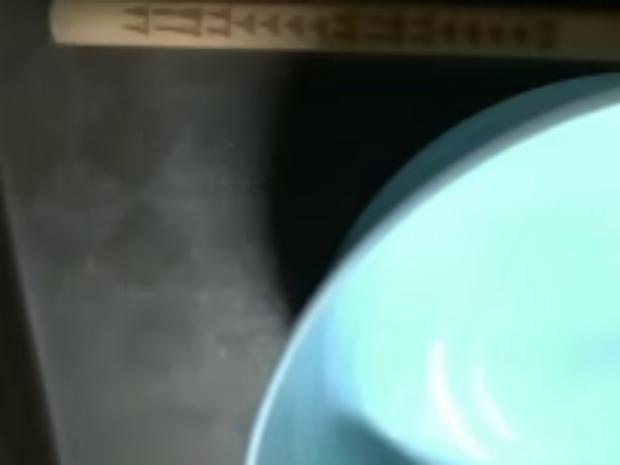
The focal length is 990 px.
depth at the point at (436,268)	16.0cm
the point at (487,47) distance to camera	15.1cm
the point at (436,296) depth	16.2cm
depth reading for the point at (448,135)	15.5cm
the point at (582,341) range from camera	16.7cm
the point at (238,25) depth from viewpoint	15.0cm
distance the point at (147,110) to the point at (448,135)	4.7cm
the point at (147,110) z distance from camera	15.6cm
